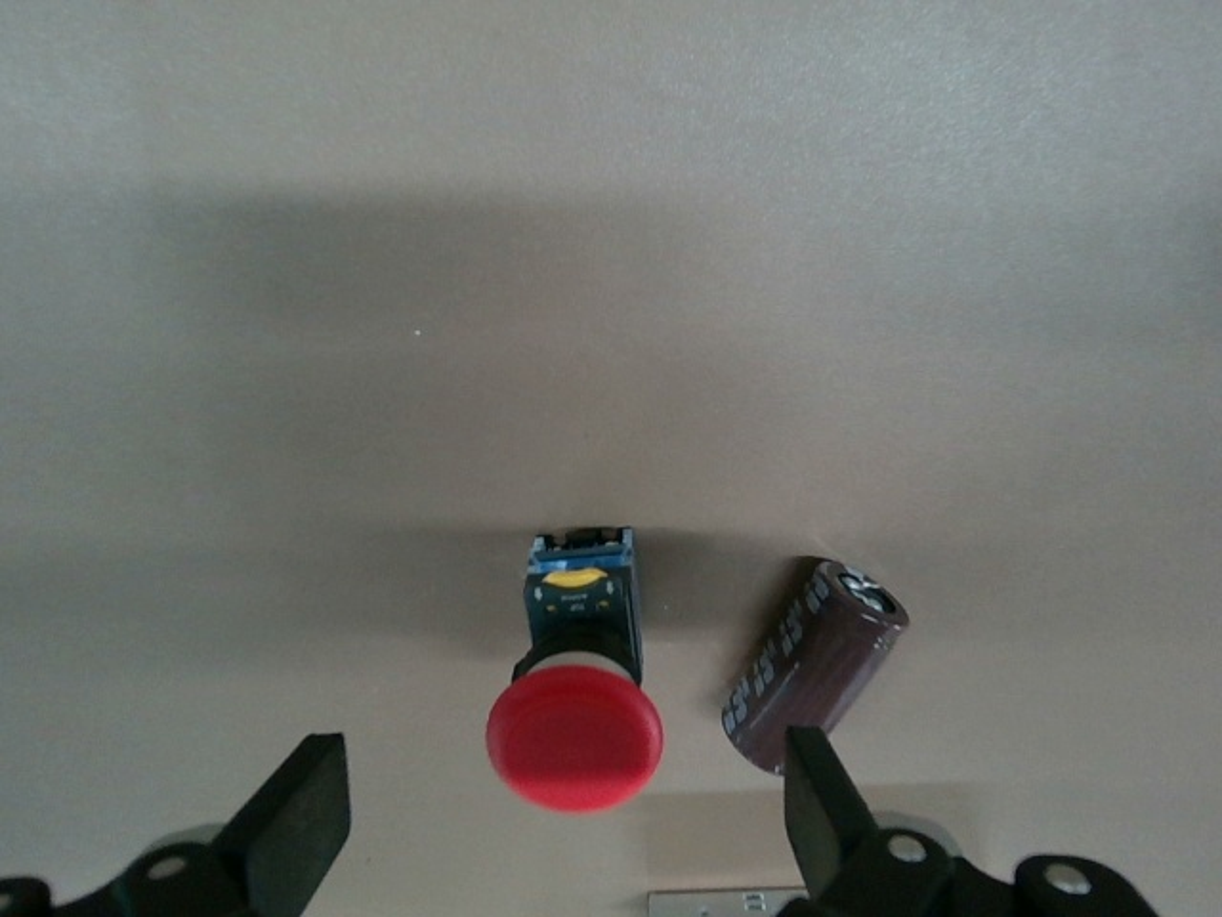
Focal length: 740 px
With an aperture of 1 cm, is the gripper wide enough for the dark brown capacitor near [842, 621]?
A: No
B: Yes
A: No

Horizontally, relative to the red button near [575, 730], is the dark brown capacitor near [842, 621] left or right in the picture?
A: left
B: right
B: right

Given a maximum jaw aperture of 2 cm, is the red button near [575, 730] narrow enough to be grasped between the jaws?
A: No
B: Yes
A: No

